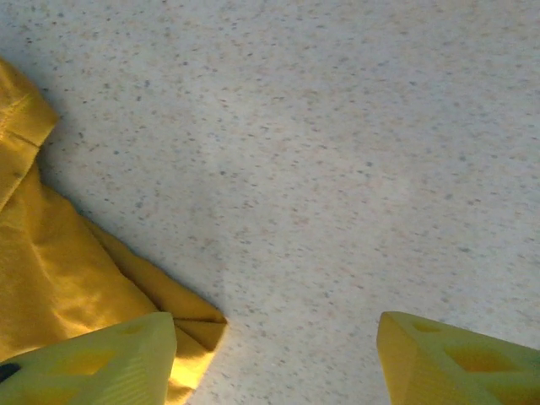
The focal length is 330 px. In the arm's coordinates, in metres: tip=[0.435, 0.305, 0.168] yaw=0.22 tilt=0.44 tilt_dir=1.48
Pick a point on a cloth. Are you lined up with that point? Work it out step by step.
Cloth: pixel (72, 282)
Where the gripper would land: (246, 244)
Error right in the image ≈ -0.109 m
Error up in the image ≈ -0.015 m
Image right, in the arm's axes = (cos(yaw), sin(yaw)) = (cos(0.22), sin(0.22)) = (0.976, 0.218)
Image up, in the arm's axes = (-sin(yaw), cos(yaw)) = (-0.218, 0.976)
Move = error right * image right + error up * image up = -0.109 * (0.976, 0.218) + (-0.015) * (-0.218, 0.976) = (-0.103, -0.038) m
New position = tip + move = (0.435, 0.305) + (-0.103, -0.038) = (0.332, 0.267) m
Length of the move = sqrt((-0.103)^2 + (-0.038)^2) = 0.110 m
Lined up (within 0.02 m)? 0.110 >= 0.02, so no
